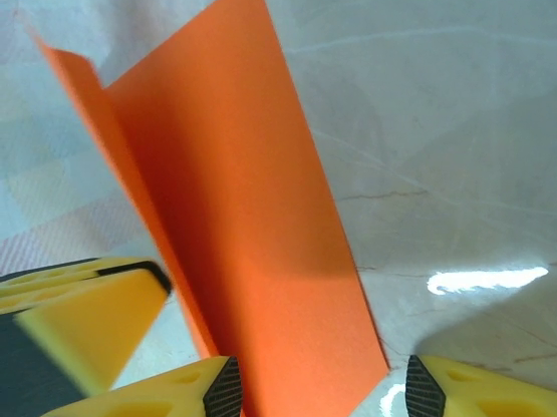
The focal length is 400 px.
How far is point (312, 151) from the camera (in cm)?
8.2
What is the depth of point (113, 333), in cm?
12.2
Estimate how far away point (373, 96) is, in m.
0.068
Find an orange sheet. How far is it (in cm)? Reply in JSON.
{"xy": [202, 132], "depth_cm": 10.2}
